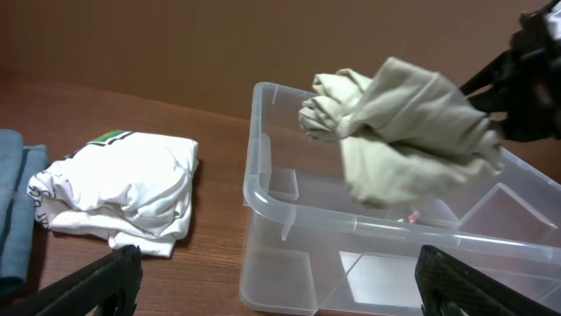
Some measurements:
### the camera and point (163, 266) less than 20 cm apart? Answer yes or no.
no

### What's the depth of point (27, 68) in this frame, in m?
0.546 m

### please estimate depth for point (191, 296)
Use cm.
25.4 cm

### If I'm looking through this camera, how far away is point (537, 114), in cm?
22.6 cm

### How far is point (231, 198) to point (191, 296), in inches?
5.9 in

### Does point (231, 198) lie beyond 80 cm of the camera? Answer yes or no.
no

